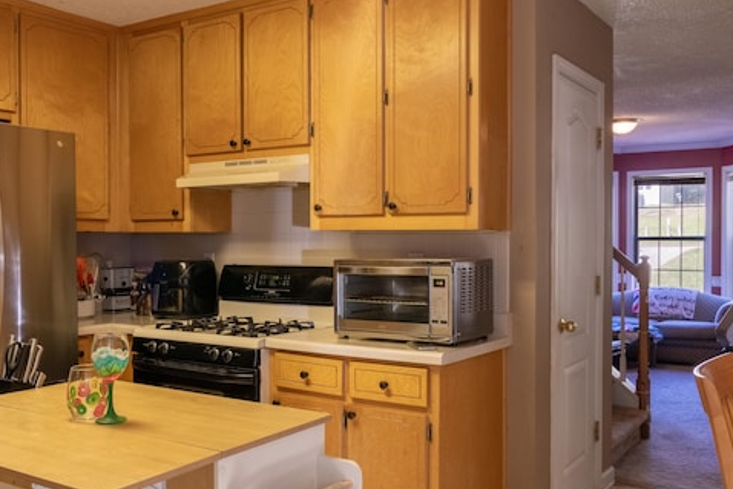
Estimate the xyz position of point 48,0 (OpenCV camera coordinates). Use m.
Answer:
(-1.50, -1.15, 3.52)

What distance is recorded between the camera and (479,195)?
2.88 meters

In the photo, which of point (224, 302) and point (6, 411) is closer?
point (6, 411)

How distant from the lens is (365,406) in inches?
113

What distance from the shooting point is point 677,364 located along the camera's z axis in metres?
7.87

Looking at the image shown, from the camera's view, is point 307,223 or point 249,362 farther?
point 307,223

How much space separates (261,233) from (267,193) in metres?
0.21

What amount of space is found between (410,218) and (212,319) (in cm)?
128

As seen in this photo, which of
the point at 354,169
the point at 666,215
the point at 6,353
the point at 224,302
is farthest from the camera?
the point at 666,215

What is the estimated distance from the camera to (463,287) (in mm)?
2859

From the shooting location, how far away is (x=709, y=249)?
855 cm

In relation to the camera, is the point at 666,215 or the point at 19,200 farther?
the point at 666,215

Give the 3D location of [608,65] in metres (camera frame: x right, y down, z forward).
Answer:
(1.24, -0.92, 3.91)

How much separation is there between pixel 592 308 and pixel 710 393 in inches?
91.9

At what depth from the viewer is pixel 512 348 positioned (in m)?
3.15

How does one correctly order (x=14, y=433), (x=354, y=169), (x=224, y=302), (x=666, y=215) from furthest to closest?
1. (x=666, y=215)
2. (x=224, y=302)
3. (x=354, y=169)
4. (x=14, y=433)

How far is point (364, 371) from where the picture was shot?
113 inches

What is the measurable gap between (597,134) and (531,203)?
0.93m

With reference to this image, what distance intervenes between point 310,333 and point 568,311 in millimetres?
1188

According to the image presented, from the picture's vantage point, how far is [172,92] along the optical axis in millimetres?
3822

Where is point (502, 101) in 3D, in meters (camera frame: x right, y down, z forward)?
(0.55, -0.58, 3.08)

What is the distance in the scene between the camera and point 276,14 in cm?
342

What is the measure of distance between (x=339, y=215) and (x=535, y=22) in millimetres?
1133
